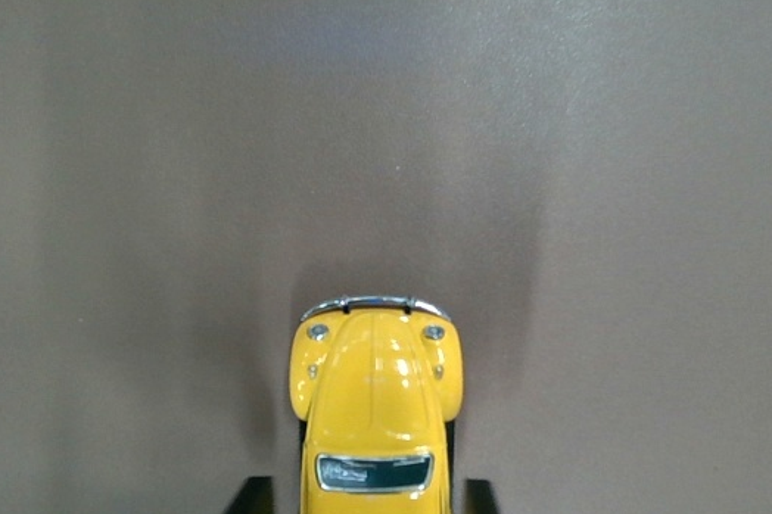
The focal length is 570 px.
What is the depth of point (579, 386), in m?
0.174
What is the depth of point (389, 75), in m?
0.158
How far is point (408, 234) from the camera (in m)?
0.165
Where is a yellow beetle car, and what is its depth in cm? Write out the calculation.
Pixel: (374, 364)
Edge pixels: (301, 474), (450, 474)
Size in pixels = 450 - 301 = 149 px
Actual size ≈ 3.8 cm
Depth = focal length × actual size / size in pixels = 570 × 3.8 / 149 = 14.5 cm
